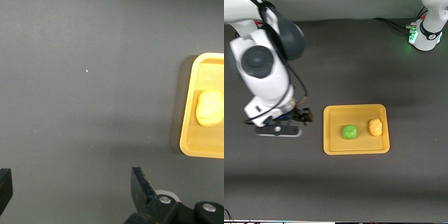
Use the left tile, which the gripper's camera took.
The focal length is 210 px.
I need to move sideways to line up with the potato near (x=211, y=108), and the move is 0.309 meters right.
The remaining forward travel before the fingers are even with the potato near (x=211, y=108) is 0.320 meters.
